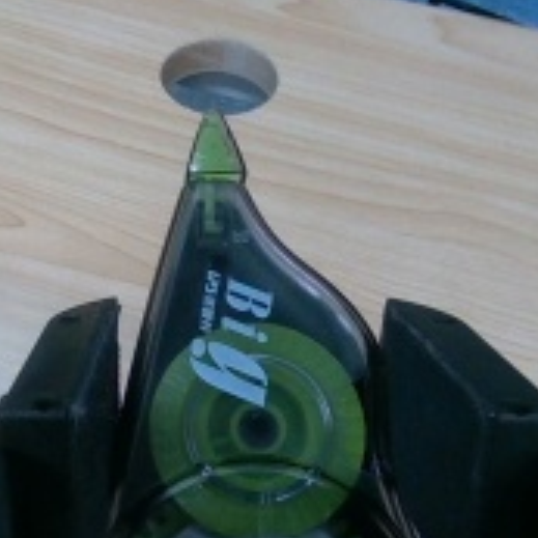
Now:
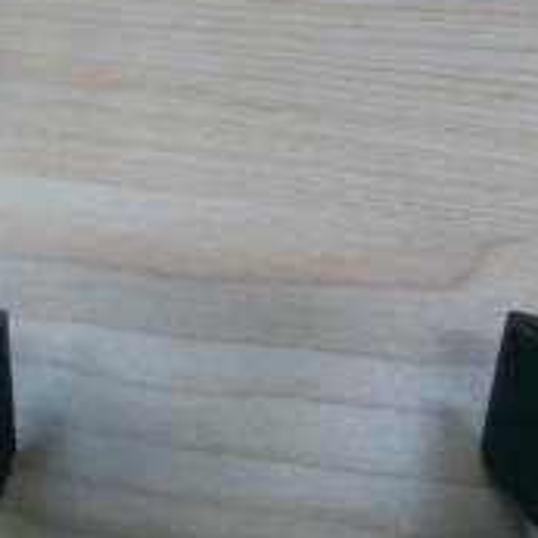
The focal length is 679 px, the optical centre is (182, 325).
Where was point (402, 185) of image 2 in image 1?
out of view
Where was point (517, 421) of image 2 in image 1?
on the gripper
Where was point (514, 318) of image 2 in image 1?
on the gripper
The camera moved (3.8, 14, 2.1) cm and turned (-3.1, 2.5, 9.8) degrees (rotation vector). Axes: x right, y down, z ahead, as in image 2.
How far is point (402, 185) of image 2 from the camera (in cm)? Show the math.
Same point in image 1: out of view, so can't triangulate
Depth by eye ≈ 12.8 cm
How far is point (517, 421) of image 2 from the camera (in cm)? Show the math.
Same point in image 1: it moves with the camera, so can't triangulate
Depth by eye ≈ 8.3 cm
